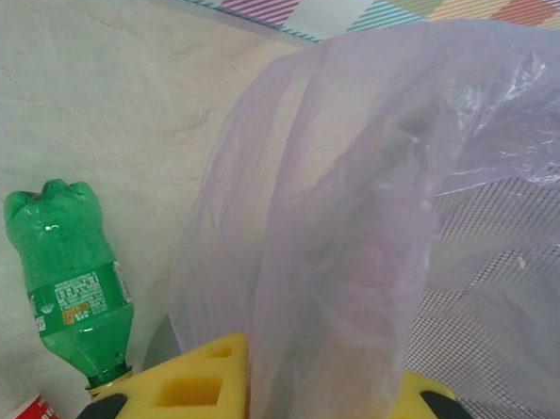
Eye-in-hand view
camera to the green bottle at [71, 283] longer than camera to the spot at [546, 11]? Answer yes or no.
No.
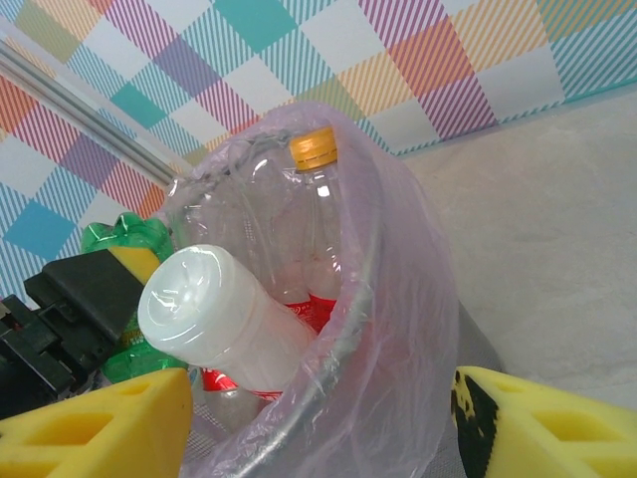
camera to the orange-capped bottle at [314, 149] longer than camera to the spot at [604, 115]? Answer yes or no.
No.
